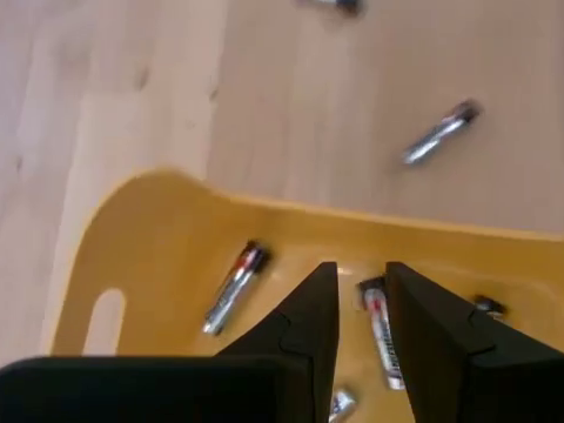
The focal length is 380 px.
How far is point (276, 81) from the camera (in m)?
0.224
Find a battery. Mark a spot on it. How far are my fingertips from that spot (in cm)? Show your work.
Where the fingertips would meet: at (362, 282), depth ≈ 11.0 cm
Battery: at (252, 260), depth ≈ 20.0 cm
Ahead = object depth − fingertip depth = 20.0 − 11.0 = 9.0 cm
Right of the fingertips ≈ -5.0 cm
Down from the fingertips ≈ 0.4 cm
Straight-line distance = √(ahead² + right² + down²) = √(9.0² + (-5.0)² + 0.4²) = 10.3 cm
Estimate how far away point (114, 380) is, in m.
0.034
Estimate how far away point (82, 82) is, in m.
0.249
